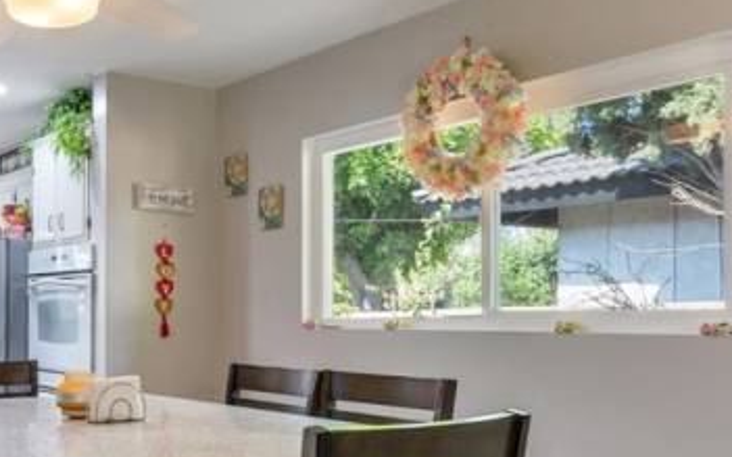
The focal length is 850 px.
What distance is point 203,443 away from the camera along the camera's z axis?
167 centimetres

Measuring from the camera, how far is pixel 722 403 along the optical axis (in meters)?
2.68

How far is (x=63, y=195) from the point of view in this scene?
4338mm

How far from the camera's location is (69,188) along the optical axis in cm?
428

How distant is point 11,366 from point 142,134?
1818 mm

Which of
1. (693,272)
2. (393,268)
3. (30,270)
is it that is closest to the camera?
(693,272)

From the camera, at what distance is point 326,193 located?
400 centimetres

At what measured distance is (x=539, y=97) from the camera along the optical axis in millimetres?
3253

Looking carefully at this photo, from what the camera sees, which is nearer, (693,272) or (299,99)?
(693,272)

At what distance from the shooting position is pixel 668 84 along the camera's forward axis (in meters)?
2.98

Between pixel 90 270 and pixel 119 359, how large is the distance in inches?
18.5

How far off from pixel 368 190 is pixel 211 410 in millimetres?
1782

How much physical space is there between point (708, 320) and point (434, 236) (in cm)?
111

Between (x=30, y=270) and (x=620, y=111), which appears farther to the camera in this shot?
(x=30, y=270)

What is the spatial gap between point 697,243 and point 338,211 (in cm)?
157

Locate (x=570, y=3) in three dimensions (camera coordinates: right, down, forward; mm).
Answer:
(638, -724, 3163)

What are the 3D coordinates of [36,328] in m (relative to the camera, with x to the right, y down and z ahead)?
(-1.85, 0.55, 4.55)

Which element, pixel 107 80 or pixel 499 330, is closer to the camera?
pixel 499 330

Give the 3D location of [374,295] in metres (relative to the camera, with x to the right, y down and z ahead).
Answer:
(0.02, 0.29, 3.77)

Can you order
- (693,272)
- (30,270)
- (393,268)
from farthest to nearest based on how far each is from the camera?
1. (30,270)
2. (393,268)
3. (693,272)

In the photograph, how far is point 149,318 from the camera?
409cm

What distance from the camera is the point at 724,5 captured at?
282 cm

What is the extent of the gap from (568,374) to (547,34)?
116 centimetres
